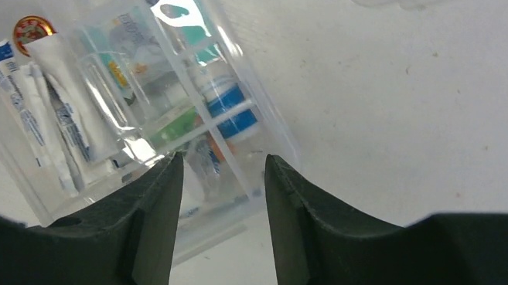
<question>Along the approach axis only, how far from the fingertips to the medicine kit located at x=42, y=40?</question>
<answer>8.0 centimeters.</answer>
<question>How far does the medicine kit located at x=42, y=40 sit to either side of the jaws?</question>
<answer>Left 10.8 centimeters.</answer>
